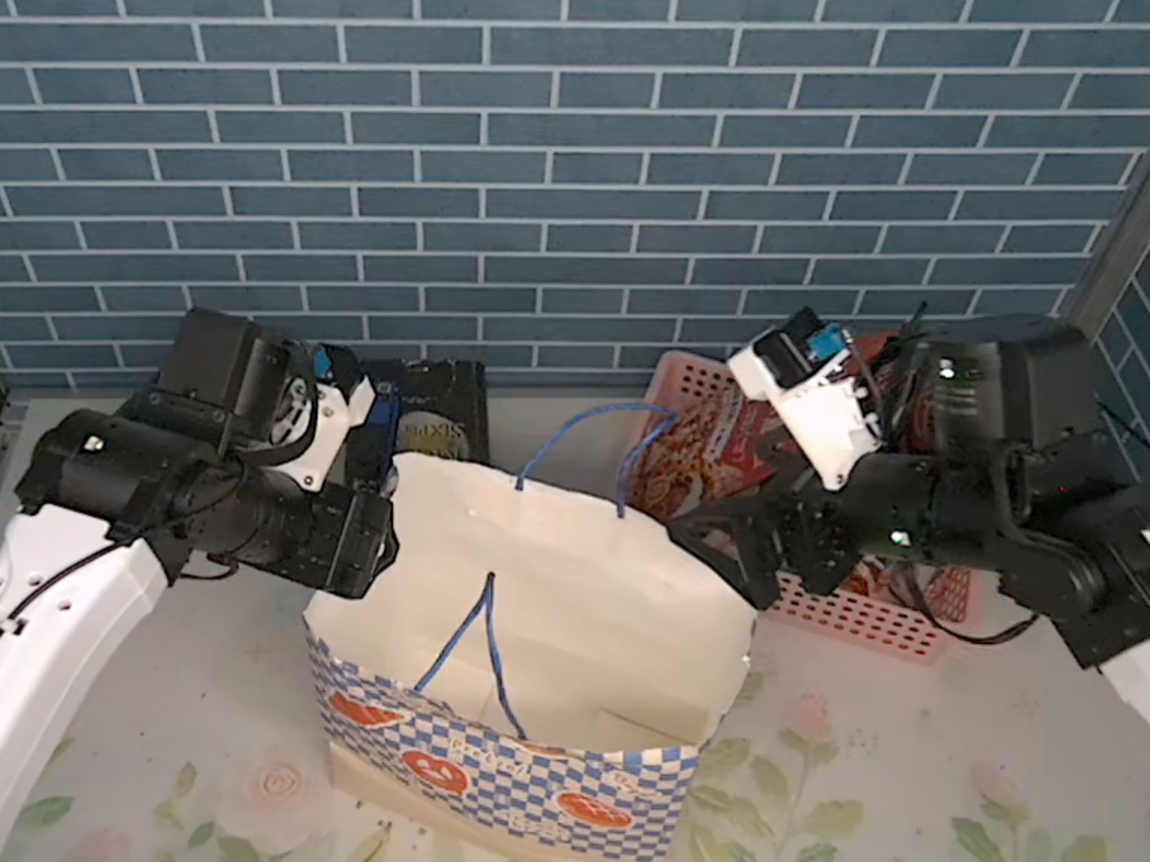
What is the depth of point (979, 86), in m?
0.996
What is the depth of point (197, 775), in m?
0.945
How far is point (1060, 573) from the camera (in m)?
0.472
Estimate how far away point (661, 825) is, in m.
0.746
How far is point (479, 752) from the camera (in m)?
0.745
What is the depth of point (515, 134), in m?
1.031
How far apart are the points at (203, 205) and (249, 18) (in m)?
0.203
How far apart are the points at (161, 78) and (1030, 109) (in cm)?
78.9
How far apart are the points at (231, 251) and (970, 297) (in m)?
0.780
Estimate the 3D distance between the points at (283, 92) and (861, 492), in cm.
66.2
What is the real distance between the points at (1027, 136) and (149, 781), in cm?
98.7
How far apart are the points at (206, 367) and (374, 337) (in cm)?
65.7
